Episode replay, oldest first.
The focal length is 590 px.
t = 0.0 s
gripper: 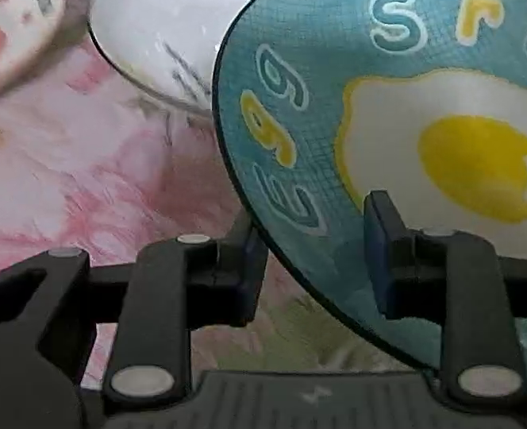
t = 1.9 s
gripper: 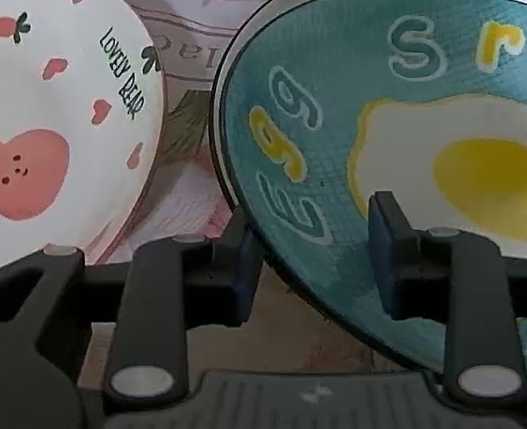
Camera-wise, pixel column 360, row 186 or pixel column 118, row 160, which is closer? Pixel column 360, row 186.
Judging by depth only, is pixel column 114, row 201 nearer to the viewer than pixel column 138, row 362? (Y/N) N.
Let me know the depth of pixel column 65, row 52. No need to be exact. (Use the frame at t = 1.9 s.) 0.25 m.
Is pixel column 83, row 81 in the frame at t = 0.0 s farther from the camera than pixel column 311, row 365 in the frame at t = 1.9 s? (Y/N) Y.
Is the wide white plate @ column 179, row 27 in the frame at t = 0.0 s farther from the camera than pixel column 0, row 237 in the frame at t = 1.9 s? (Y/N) Y.
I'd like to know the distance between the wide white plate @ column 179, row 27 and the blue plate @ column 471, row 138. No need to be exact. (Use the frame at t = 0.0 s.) 0.24 m.
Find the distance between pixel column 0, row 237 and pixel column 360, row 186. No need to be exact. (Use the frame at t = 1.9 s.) 0.13 m.
